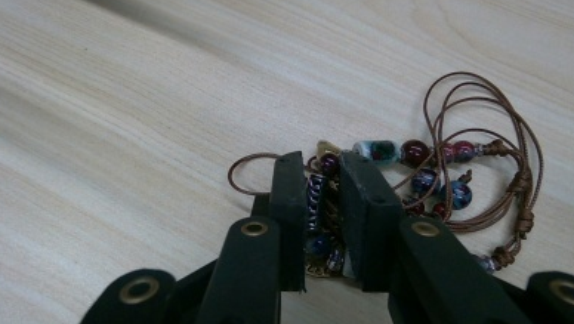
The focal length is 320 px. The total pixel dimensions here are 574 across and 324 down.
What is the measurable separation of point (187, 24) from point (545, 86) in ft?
0.512

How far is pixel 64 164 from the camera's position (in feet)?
0.407

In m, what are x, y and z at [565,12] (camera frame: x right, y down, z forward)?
(0.127, -0.068, 0.142)

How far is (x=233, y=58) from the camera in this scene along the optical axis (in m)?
0.137

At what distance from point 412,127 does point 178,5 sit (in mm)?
117

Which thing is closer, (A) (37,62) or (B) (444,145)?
(B) (444,145)

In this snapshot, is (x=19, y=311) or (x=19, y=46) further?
(x=19, y=46)

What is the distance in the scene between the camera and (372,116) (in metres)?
0.128

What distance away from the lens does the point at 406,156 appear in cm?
9.9

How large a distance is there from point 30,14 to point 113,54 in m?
0.046

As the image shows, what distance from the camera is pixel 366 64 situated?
0.444 feet

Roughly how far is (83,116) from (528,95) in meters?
0.183

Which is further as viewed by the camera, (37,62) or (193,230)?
(37,62)

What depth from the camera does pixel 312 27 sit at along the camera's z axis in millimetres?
142

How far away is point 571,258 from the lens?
11.1 centimetres

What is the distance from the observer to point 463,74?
133 millimetres

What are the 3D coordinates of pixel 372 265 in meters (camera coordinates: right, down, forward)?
(0.020, 0.024, 0.075)

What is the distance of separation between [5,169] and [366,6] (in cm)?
16.3

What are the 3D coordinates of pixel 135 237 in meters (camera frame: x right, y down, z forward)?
(-0.054, 0.027, 0.115)

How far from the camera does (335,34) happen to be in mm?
140

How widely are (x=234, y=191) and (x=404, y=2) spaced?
115mm
